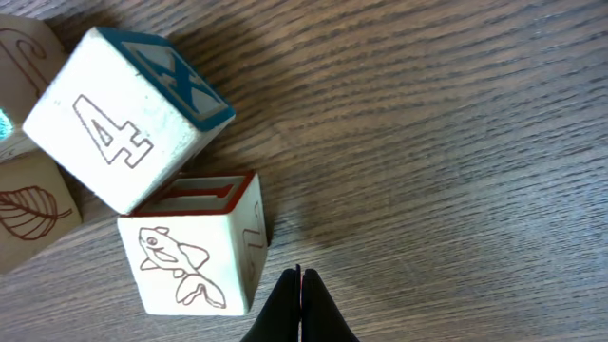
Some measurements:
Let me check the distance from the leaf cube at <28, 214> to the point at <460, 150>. About 0.131 meters
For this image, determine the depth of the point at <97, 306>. About 0.126 meters
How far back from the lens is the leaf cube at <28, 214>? About 0.092 meters
